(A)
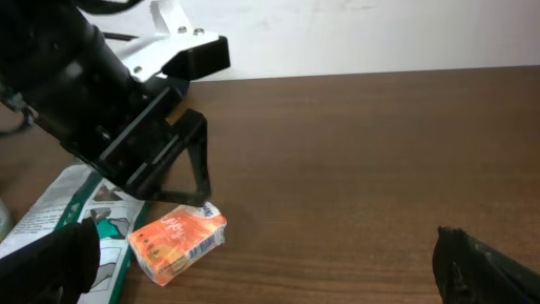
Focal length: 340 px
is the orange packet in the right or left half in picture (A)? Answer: left
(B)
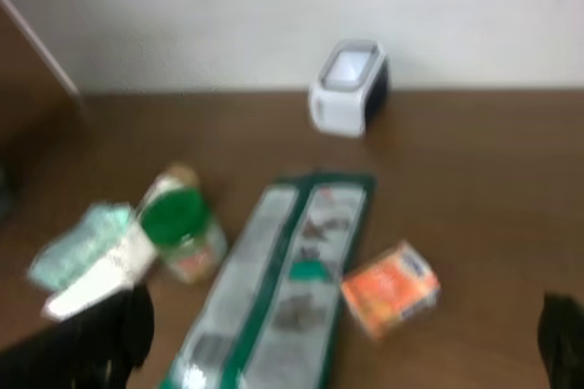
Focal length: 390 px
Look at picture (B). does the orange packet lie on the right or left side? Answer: right
